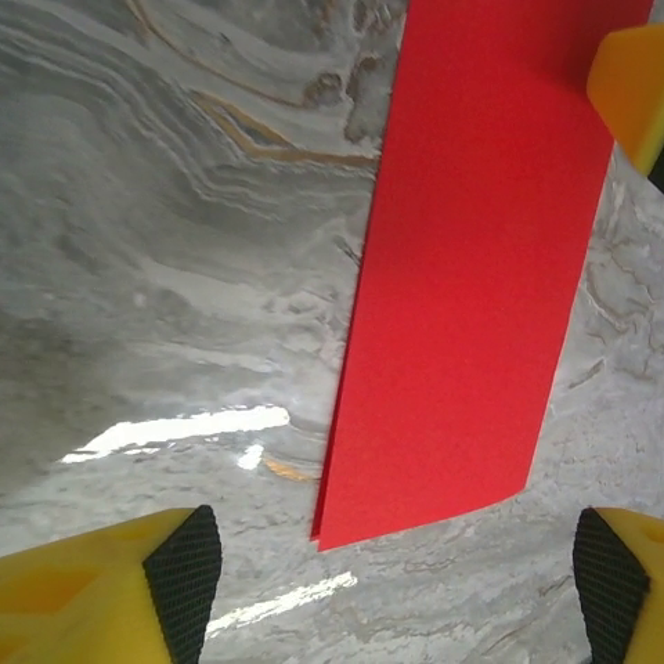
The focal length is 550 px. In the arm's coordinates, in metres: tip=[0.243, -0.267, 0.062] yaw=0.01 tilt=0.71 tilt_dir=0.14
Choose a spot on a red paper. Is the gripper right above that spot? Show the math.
Red paper: pixel (500, 145)
Where the gripper would land: (260, 424)
Offset right in the picture ≈ 0.075 m
Offset up in the picture ≈ 0.061 m
Picture right, in the arm's axes = (cos(yaw), sin(yaw)) = (cos(0.01), sin(0.01)) = (1.000, 0.010)
Picture up, in the arm's axes = (-sin(yaw), cos(yaw)) = (-0.010, 1.000)
Move = offset right × picture right + offset up × picture up = 0.075 × (1.000, 0.010) + 0.061 × (-0.010, 1.000) = (0.074, 0.062) m
New position = tip + move = (0.243, -0.267) + (0.074, 0.062) = (0.317, -0.205) m
Length of the move = √(0.074² + 0.062²) = 0.097 m
Lined up (within 0.02 m)? 0.097 ≥ 0.02, so no
